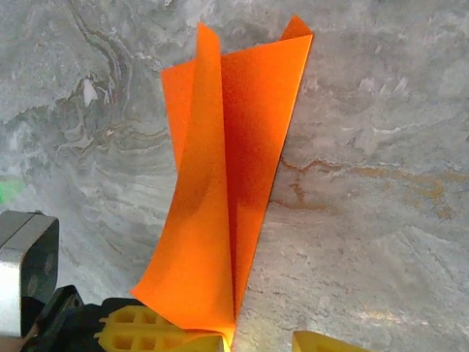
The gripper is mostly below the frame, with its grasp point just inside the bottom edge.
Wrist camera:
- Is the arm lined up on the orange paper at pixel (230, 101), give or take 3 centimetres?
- Nope.
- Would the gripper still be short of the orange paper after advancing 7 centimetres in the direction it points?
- Yep.
